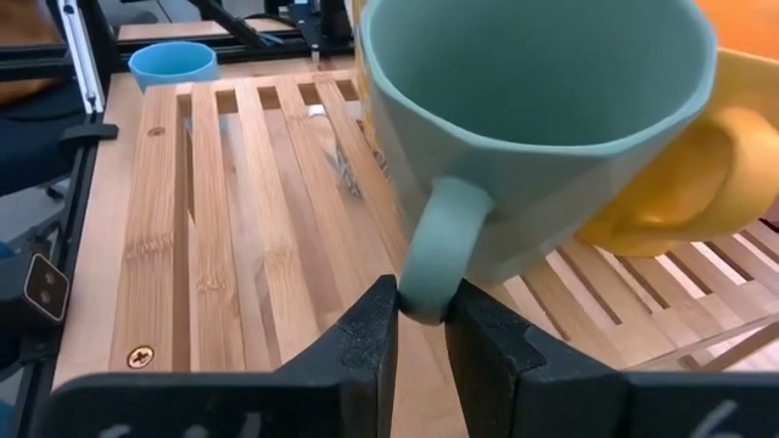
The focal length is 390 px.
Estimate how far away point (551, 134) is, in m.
0.152
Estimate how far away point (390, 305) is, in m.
0.084
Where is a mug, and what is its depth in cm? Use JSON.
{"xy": [537, 95], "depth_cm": 14.9}
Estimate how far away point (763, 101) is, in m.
0.118
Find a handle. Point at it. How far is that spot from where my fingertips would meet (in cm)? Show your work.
Where the fingertips would meet: pixel (424, 288), depth ~ 10.9 cm
Handle: pixel (460, 205), depth ~ 9.3 cm
Ahead = object depth - fingertip depth = 9.3 - 10.9 = -1.6 cm
Right of the fingertips ~ 0.7 cm
Down from the fingertips ~ -2.2 cm
Distance = sqrt(ahead**2 + right**2 + down**2) = sqrt((-1.6)**2 + 0.7**2 + (-2.2)**2) = 2.8 cm
